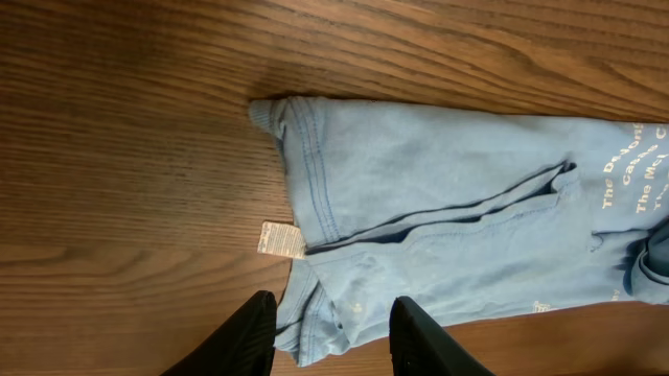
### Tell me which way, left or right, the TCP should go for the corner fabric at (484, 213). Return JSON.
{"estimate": "right"}

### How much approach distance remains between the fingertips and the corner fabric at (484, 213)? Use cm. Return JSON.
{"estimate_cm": 12.9}

